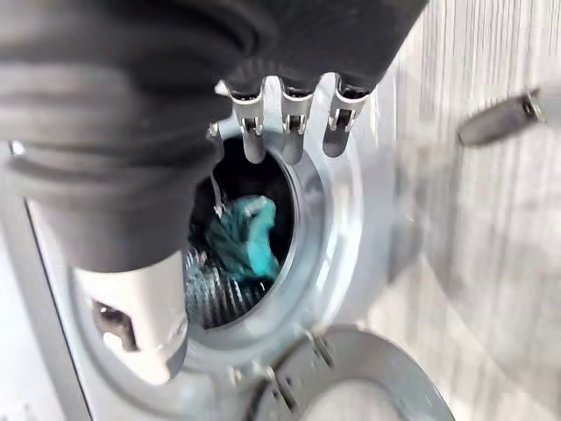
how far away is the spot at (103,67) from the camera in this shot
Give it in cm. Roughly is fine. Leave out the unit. 4
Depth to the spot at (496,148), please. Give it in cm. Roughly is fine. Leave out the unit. 51
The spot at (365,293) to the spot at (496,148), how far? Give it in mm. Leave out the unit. 356
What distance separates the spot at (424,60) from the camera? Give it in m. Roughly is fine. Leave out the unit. 0.53
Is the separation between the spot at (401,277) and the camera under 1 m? Yes
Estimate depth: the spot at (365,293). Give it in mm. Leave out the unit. 514
